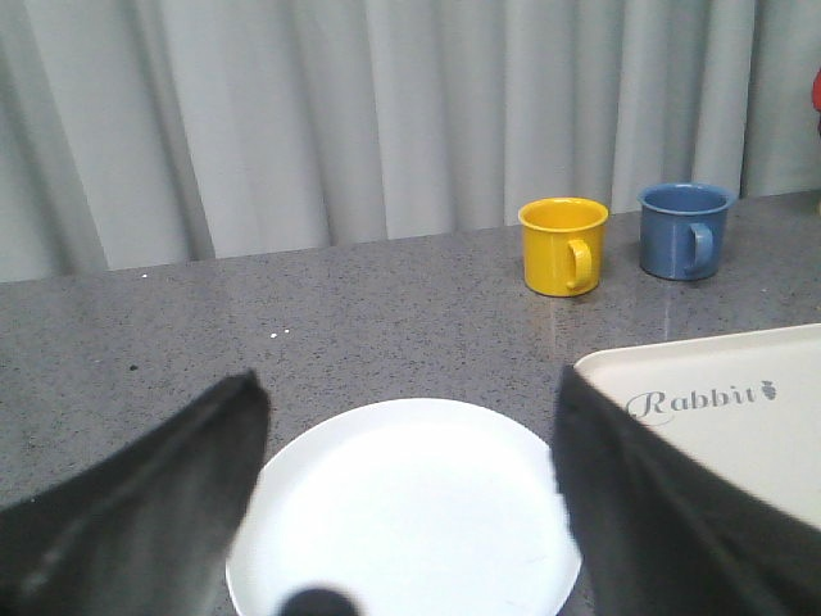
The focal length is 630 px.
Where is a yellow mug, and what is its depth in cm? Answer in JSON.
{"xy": [562, 227], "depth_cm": 58.7}
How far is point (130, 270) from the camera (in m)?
0.721
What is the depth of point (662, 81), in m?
0.670
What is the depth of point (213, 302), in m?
0.629
